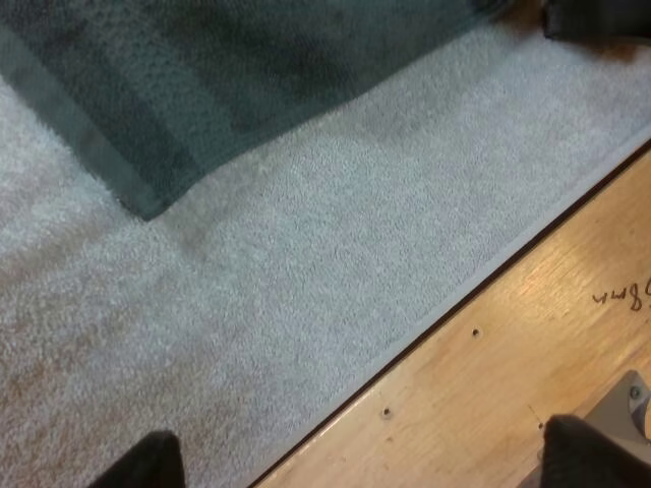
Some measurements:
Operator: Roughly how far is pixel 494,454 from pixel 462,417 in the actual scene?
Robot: 30 mm
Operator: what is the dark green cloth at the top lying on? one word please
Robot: towel
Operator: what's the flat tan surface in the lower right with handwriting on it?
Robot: a wooden board
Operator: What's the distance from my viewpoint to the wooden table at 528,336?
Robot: 357 mm
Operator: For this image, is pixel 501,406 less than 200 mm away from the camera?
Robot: no
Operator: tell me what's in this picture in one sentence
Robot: a dark green towel lies on a larger pale grey towel, next to a wooden surface with small holes, some handwriting and a metal piece on it.
